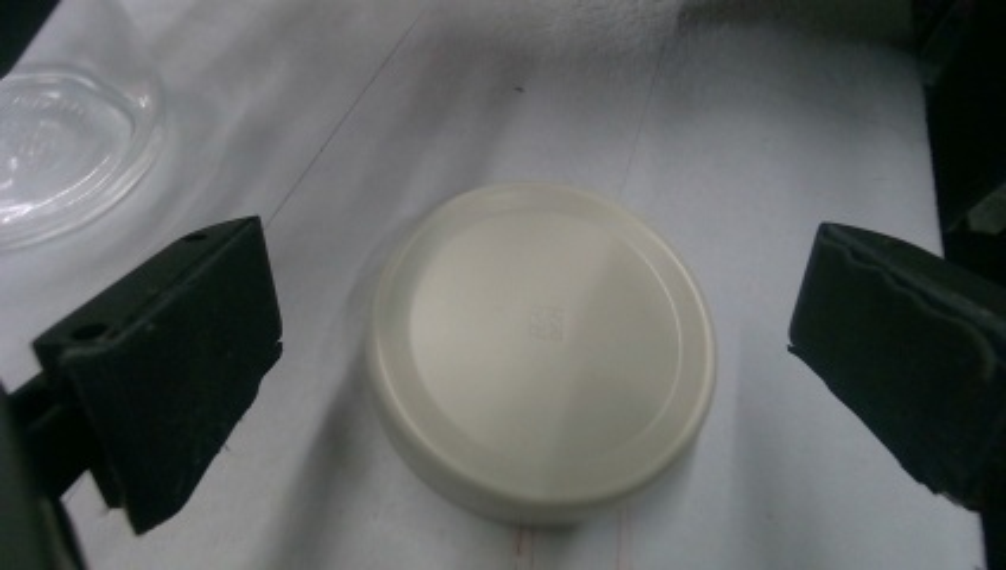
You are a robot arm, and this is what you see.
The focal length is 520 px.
Determine the physical width of the lid.
a: 8.2 cm
b: 72.6 cm
c: 17.0 cm
d: 35.1 cm
a
depth check: the jar vs the lid, which is farther
a: the jar
b: the lid
a
